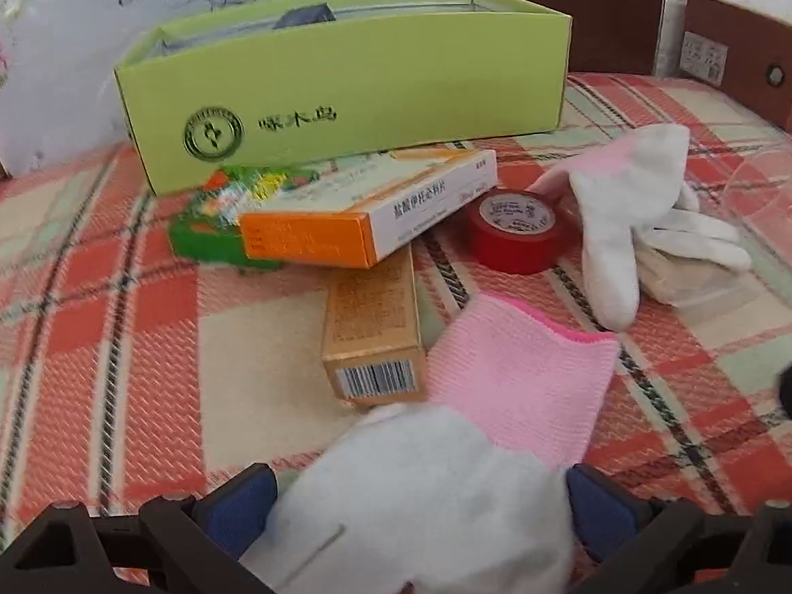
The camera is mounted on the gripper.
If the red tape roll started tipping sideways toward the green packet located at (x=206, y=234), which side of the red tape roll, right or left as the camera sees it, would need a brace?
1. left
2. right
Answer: 1
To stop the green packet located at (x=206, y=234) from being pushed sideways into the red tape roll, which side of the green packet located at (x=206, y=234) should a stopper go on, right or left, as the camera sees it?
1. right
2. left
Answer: 1
